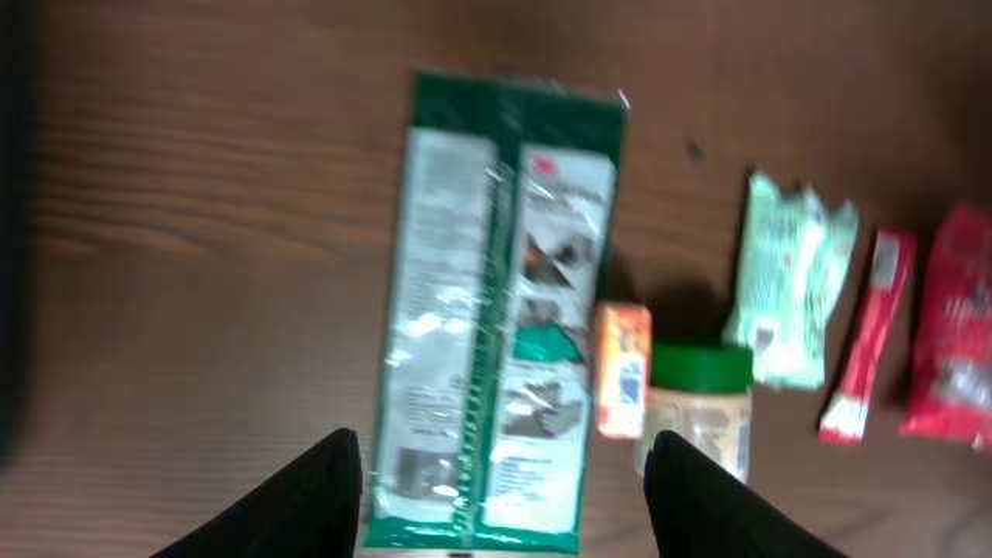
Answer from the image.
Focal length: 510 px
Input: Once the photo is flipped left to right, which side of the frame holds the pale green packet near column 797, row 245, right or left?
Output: Left.
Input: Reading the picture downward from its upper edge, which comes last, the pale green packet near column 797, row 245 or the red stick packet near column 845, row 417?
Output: The red stick packet.
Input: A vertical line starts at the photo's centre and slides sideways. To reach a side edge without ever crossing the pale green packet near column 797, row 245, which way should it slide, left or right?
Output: Left.
